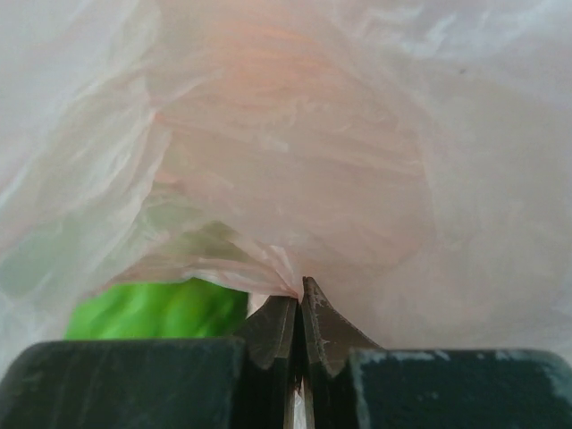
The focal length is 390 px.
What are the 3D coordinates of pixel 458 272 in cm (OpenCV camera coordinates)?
(7.0, 2.3, 15.3)

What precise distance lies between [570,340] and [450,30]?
137 millimetres

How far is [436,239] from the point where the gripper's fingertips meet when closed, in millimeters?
58

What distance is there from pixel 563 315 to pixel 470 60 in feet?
0.366

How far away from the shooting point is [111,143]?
0.165 meters

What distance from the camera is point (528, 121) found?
0.146 metres

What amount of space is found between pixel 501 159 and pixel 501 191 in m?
0.013

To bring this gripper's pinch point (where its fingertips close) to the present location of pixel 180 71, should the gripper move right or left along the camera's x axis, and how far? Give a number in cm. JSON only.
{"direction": "left", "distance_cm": 4.8}

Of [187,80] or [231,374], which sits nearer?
[231,374]

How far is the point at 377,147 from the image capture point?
15.0cm

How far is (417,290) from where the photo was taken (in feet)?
0.502

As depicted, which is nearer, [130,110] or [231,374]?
[231,374]

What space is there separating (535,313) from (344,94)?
12.0cm

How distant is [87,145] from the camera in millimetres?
167

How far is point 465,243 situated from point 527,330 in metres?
0.048

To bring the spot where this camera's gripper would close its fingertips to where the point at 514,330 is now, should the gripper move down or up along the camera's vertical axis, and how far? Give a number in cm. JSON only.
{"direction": "down", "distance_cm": 2.1}

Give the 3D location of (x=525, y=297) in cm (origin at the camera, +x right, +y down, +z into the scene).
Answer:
(9.8, 3.4, 15.3)

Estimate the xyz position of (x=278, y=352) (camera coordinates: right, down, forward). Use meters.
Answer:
(-0.001, 0.027, 0.076)

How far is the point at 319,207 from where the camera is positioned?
0.490ft

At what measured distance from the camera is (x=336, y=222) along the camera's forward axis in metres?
0.148

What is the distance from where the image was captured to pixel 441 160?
15.1 cm

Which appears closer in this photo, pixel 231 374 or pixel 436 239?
pixel 231 374

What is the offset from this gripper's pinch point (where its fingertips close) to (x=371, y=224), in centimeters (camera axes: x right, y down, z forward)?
(2.8, -2.4, 0.2)

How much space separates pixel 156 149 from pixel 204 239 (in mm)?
43

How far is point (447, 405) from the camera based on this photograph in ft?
0.096
